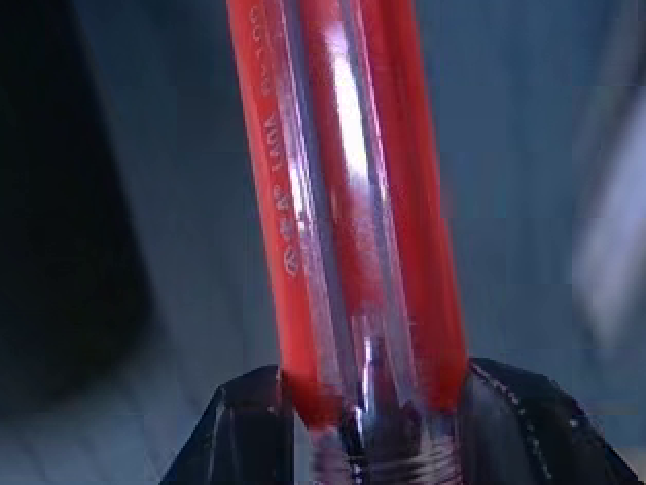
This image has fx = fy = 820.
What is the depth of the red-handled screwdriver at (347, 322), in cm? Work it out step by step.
Real span ~ 2.3 cm
Edges: (278, 333), (457, 307)
Apparent span = sqrt((457 - 278)**2 + (333 - 307)**2) = 181 px
Depth = focal length * real span / apparent span = 820 * 2.3 / 181 = 10.4 cm
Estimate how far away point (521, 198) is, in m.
0.238
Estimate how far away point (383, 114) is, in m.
0.098
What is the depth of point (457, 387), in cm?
10.1
